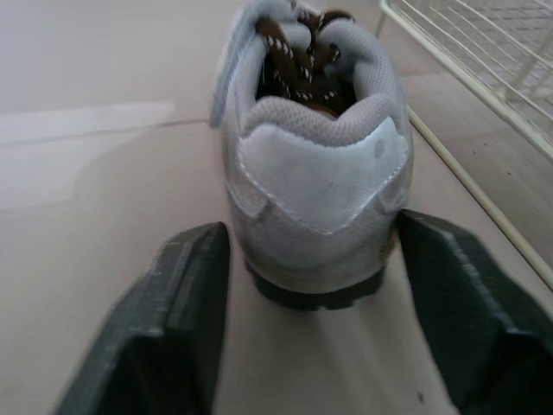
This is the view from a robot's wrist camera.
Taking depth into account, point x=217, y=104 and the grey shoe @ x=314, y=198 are 4.0 cm apart.
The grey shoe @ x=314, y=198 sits 7.6 cm from the camera.
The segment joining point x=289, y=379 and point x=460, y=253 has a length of 5.6 cm.
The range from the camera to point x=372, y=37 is 10.2 cm.
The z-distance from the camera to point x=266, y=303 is 10.4 cm.
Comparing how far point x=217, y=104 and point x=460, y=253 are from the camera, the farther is point x=217, y=104.
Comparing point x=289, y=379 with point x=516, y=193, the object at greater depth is point x=516, y=193.
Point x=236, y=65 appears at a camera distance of 9.7 cm.
